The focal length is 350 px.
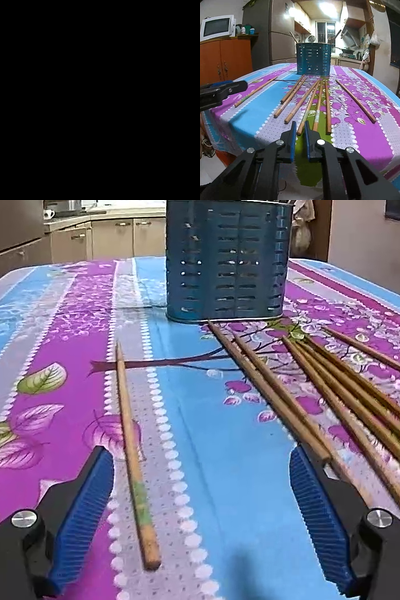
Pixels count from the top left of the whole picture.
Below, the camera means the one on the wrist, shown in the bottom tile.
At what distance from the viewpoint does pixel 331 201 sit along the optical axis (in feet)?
4.505

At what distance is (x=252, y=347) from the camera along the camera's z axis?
336 mm

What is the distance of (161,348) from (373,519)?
277mm

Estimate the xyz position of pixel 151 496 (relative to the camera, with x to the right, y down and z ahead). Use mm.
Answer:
(-25, 51, 176)

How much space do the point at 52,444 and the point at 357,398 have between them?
22.8 cm

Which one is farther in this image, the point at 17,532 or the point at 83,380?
the point at 83,380

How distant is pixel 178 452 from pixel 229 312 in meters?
0.231

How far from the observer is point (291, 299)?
48.1 cm

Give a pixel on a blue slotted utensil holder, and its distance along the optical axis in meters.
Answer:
(227, 262), 0.356 meters

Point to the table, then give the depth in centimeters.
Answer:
(21,335), 35.0 centimeters

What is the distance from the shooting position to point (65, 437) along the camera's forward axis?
211mm

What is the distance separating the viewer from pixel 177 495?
0.178 m

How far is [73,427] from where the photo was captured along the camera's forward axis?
222 millimetres

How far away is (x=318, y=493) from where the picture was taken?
0.093 m

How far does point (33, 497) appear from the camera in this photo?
16.7 centimetres

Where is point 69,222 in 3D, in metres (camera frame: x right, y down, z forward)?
(-0.892, -1.175, 2.006)

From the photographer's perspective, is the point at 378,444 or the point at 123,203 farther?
the point at 123,203

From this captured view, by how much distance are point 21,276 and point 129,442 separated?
0.595 metres

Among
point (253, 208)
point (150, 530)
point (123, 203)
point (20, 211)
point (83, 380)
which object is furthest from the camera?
point (123, 203)
